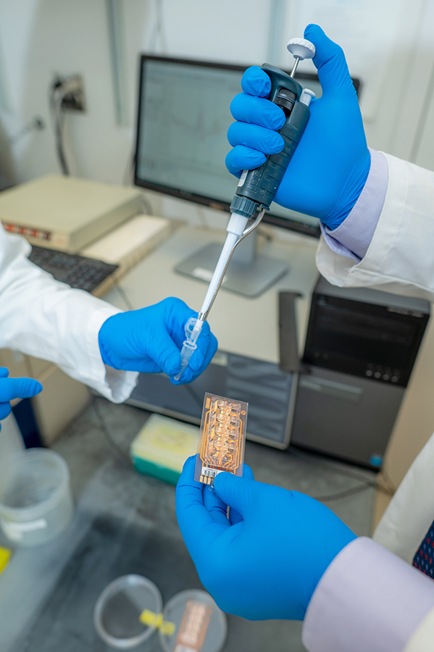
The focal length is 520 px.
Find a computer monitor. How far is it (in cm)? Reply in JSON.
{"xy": [198, 141], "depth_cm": 78.3}
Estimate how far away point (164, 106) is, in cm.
78.8
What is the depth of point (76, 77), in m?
0.98
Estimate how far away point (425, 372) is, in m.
0.83
